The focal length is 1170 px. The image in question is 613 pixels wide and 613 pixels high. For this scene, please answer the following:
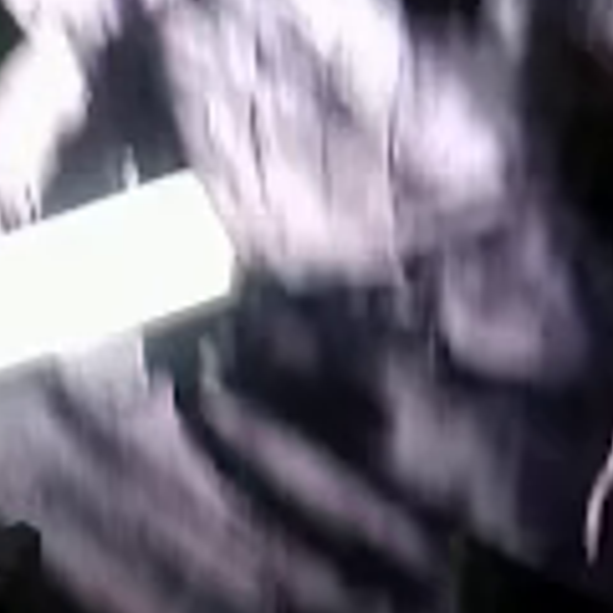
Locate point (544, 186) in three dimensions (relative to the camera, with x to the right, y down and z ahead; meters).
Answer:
(0.050, -0.025, 0.258)

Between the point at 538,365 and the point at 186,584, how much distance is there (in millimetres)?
103

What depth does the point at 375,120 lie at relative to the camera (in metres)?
0.259

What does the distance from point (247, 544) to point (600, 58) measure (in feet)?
0.449

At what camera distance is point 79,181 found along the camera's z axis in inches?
10.53

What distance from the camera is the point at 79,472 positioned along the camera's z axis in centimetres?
28.7

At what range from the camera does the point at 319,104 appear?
0.259 m

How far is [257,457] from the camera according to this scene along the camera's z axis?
0.280 meters

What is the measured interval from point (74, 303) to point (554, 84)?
11.7cm

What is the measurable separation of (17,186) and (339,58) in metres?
0.078

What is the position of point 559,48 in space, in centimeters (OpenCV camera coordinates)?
(5.2, -5.3, 25.2)

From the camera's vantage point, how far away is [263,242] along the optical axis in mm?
267

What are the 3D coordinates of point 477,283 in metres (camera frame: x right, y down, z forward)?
(0.038, -0.005, 0.264)

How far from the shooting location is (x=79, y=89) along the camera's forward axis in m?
0.263

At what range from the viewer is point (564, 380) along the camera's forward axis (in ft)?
0.878

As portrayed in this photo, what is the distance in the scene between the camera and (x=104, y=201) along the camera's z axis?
268mm

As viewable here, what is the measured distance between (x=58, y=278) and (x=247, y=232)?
0.046 meters

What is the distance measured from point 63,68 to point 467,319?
0.106m
